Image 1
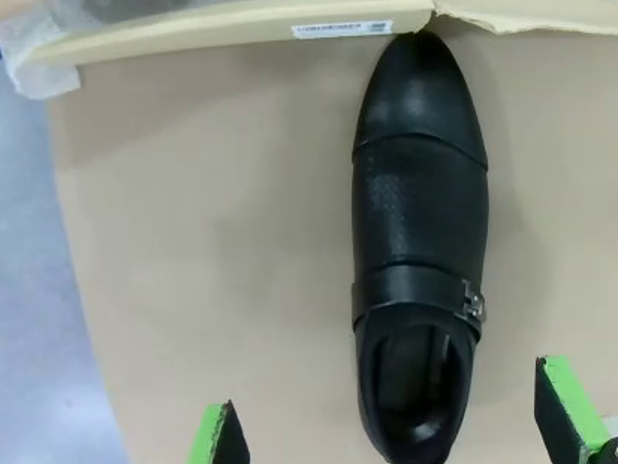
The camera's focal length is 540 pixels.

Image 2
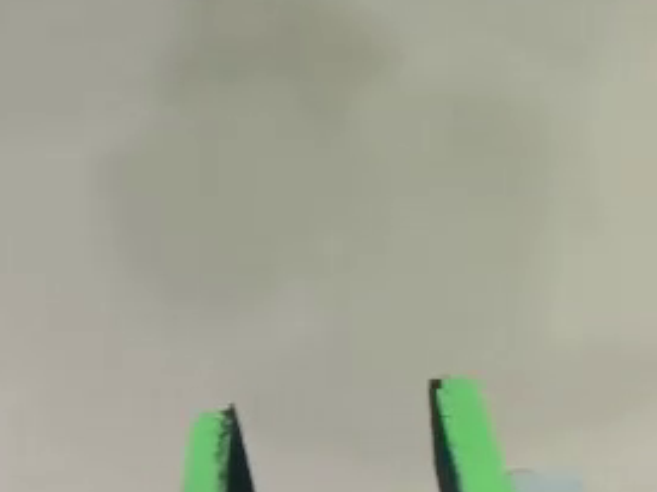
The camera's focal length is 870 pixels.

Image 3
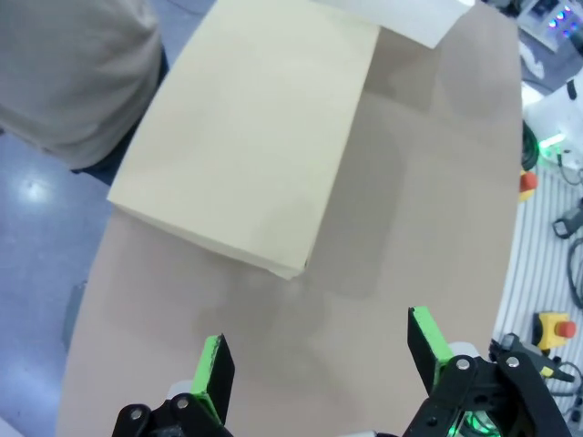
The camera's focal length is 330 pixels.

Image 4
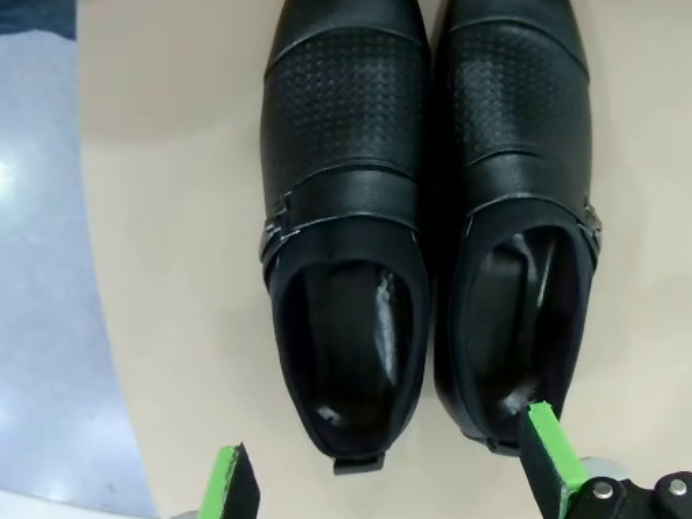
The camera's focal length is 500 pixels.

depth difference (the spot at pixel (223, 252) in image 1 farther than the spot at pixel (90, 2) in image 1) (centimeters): 11
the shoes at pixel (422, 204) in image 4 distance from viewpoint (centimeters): 21
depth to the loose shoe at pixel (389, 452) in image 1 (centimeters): 32
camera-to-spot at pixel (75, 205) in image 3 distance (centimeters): 131
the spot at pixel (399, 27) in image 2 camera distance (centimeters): 43
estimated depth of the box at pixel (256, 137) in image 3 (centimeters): 33
